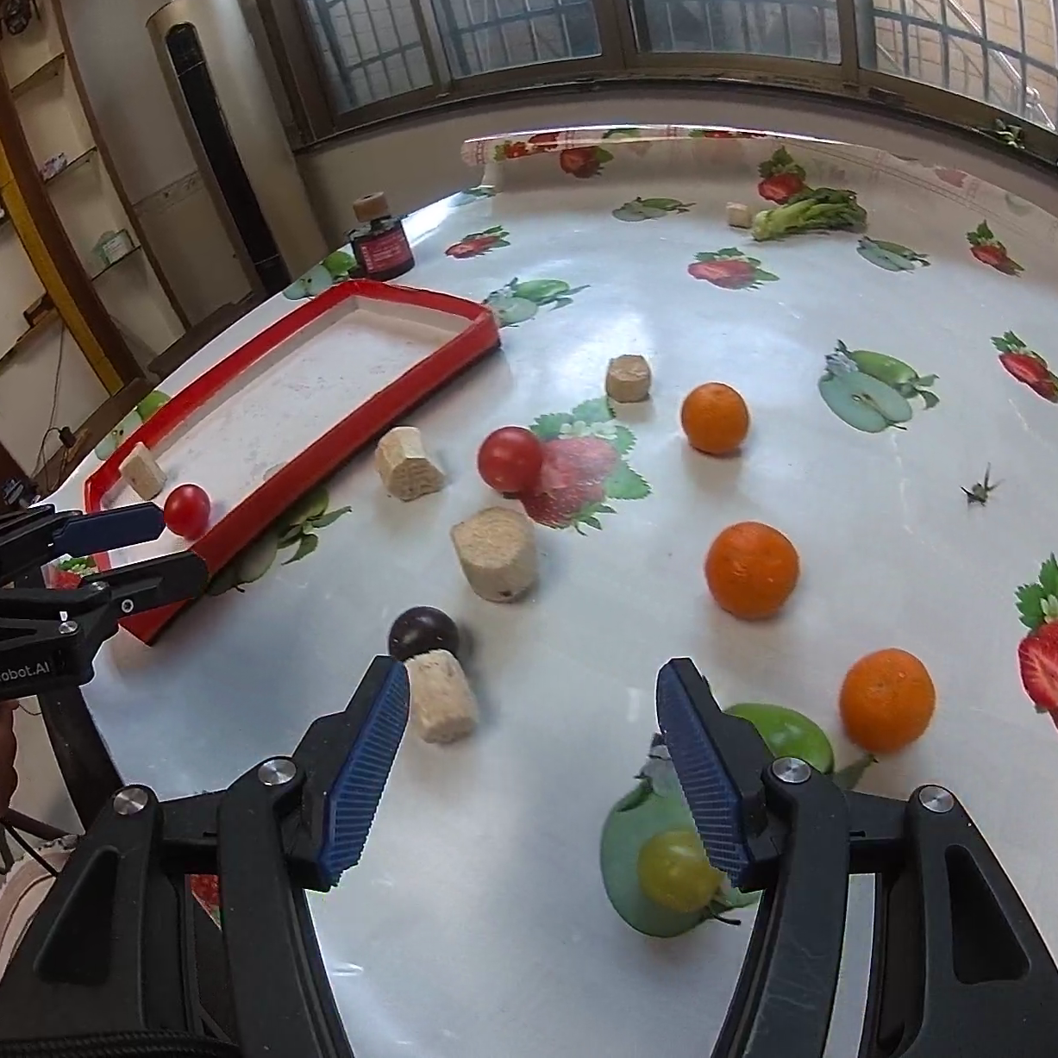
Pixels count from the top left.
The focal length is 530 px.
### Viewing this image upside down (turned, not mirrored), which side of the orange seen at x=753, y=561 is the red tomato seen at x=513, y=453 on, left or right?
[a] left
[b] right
b

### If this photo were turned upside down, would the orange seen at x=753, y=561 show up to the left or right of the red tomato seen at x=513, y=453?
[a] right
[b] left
b

